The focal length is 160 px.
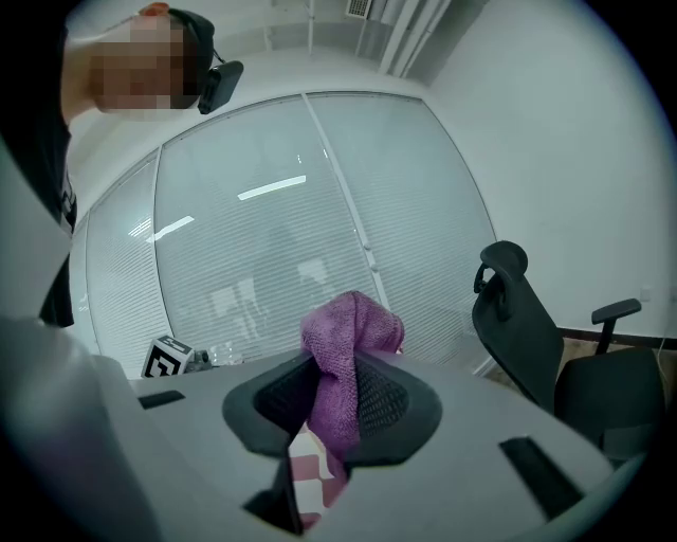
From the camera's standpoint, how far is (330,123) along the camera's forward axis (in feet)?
2.737

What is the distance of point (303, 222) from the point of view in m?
0.752

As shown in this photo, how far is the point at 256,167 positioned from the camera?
2.440ft

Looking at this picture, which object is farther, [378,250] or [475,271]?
[475,271]

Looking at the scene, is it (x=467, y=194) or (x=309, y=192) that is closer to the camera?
(x=309, y=192)

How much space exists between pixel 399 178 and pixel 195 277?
1247 mm

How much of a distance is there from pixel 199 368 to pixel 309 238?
649mm

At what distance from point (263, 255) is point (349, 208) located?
48.0 cm

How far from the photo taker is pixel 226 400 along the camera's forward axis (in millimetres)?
40

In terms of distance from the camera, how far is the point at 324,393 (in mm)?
82

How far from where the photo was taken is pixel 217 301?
661mm

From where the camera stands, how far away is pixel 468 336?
0.810 meters

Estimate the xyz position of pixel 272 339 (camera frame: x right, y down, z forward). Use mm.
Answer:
(-293, 335, 683)

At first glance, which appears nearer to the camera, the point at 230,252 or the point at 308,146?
the point at 230,252

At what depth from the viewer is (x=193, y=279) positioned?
0.649 m

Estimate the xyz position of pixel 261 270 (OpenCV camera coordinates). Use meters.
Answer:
(-0.341, 0.013, 0.706)

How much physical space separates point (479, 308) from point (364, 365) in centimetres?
44.8

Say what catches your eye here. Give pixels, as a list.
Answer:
- office chair (530, 328)
- purple cloth (348, 333)
